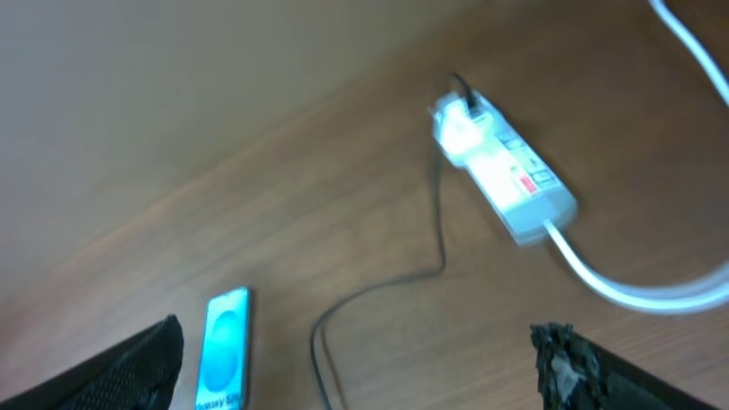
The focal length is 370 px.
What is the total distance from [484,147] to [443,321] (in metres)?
0.184

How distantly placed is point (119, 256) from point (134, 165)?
0.166 m

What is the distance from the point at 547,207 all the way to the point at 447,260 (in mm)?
109

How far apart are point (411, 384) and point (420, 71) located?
450 millimetres

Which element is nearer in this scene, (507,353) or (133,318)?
(507,353)

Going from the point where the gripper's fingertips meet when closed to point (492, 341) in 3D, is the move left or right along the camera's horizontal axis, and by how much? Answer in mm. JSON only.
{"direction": "right", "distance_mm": 116}

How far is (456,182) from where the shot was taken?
17.06 inches

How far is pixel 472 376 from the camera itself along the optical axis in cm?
31.4

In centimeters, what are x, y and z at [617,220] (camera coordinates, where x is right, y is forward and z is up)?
(23.4, 33.3, -1.5)

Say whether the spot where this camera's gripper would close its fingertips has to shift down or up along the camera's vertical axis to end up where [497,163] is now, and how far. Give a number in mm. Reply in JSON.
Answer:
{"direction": "up", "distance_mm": 78}

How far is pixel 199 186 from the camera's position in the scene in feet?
2.204

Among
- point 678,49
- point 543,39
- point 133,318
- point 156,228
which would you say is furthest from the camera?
point 156,228

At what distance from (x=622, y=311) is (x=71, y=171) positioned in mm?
794

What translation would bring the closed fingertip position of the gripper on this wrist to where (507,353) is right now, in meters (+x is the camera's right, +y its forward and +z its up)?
(0.125, 0.218, -0.093)

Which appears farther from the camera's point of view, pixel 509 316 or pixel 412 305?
pixel 412 305

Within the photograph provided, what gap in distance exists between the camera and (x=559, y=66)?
466mm

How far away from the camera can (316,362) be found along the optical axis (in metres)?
0.383

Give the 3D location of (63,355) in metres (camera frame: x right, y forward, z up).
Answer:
(-0.462, 0.568, -0.236)

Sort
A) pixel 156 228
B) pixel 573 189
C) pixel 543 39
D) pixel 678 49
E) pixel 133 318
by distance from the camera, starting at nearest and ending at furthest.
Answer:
pixel 573 189 < pixel 678 49 < pixel 543 39 < pixel 133 318 < pixel 156 228

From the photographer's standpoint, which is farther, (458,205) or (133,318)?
(133,318)

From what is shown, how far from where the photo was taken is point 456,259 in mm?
381

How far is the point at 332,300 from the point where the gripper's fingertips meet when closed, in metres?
0.332

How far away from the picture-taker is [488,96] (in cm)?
48.9

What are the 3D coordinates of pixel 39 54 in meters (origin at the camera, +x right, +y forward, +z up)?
(-0.435, 0.496, 0.203)

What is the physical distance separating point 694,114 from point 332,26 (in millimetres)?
471

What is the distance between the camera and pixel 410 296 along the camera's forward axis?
1.243 ft

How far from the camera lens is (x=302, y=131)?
62.7 centimetres
